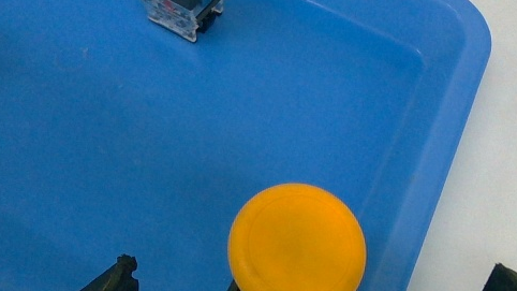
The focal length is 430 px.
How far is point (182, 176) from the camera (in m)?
0.203
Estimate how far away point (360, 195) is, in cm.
20.7
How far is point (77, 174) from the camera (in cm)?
19.9
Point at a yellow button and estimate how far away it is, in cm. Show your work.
Location: (297, 241)
Endpoints: (229, 252), (365, 252)
Apparent span = 365 - 229 = 136 px
Real span ~ 3.7 cm
Distance from the camera = focal length * real span / apparent span = 430 * 3.7 / 136 = 11.7 cm
